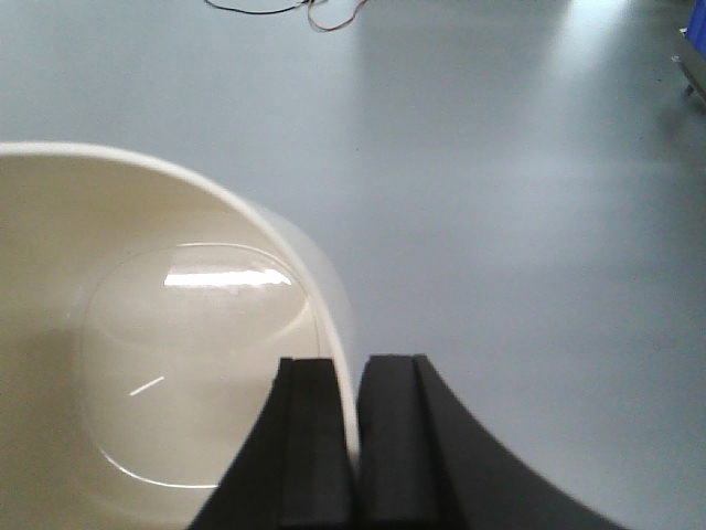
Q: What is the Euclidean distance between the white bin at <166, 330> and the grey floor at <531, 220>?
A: roughly 141cm
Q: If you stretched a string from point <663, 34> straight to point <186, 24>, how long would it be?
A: roughly 190cm
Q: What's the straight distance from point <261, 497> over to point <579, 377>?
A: roughly 121cm
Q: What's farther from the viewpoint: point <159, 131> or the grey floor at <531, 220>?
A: point <159, 131>
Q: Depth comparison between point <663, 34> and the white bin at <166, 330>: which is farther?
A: point <663, 34>
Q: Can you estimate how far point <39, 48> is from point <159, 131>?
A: roughly 88cm
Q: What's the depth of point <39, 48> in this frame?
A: roughly 226cm
